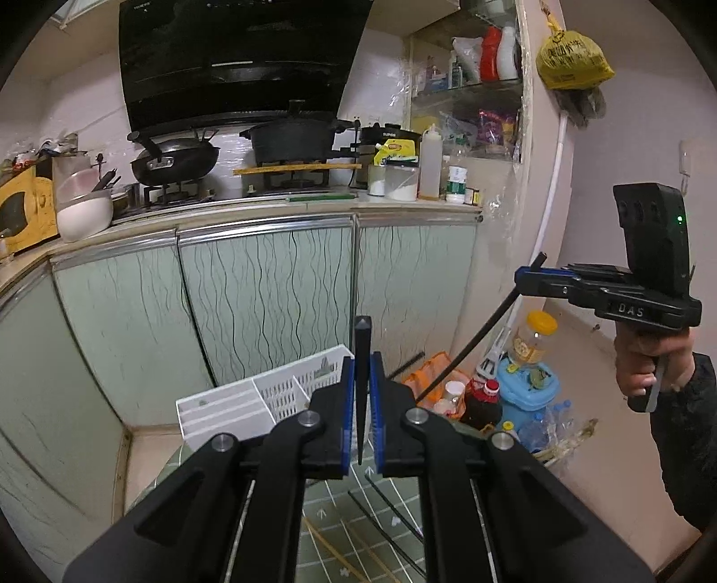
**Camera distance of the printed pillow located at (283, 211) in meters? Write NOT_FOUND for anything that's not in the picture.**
NOT_FOUND

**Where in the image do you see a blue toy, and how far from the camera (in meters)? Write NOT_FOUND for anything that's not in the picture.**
NOT_FOUND

